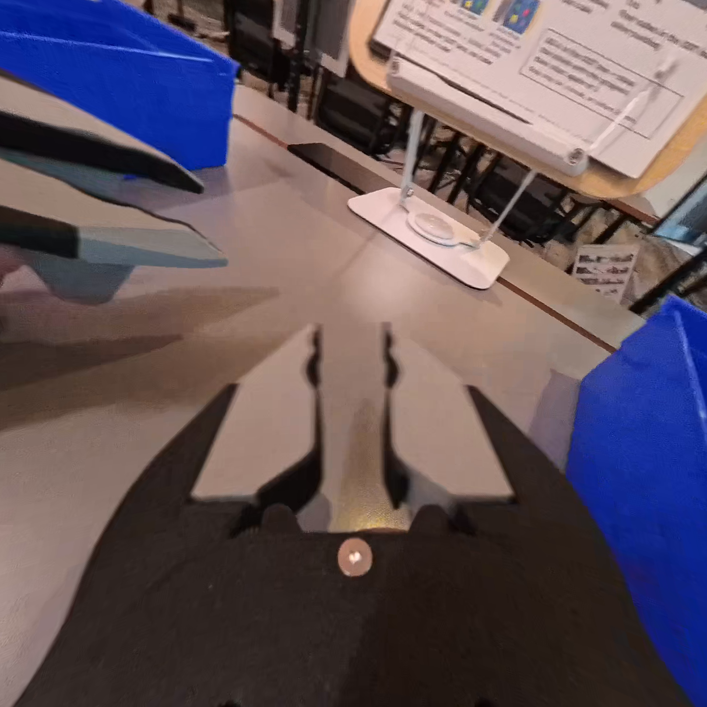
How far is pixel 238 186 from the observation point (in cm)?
35.7

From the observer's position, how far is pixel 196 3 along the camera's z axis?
4.867 m

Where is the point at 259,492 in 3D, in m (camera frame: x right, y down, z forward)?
(-0.020, 0.030, 0.063)

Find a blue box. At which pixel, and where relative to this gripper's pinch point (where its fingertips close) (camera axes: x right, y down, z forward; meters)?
[134, 95], offset (-0.190, -0.208, 0.104)

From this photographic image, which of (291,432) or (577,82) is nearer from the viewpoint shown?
(291,432)

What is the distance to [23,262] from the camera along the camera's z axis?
12.3 centimetres

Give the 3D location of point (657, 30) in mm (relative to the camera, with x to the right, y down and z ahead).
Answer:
(242, -257, 236)

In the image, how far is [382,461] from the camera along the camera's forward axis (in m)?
0.190

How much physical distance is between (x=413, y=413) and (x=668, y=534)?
0.132 metres

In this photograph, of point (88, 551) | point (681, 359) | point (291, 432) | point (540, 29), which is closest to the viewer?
point (291, 432)

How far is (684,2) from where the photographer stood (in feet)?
0.747

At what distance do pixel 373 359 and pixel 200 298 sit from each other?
0.473 feet

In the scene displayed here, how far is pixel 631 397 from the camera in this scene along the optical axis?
207 millimetres

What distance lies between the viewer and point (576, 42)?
25.3 cm

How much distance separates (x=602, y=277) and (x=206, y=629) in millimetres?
2460

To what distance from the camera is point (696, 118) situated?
0.242 metres

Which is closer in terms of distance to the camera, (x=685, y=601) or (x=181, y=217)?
(x=685, y=601)

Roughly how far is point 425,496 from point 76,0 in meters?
0.596
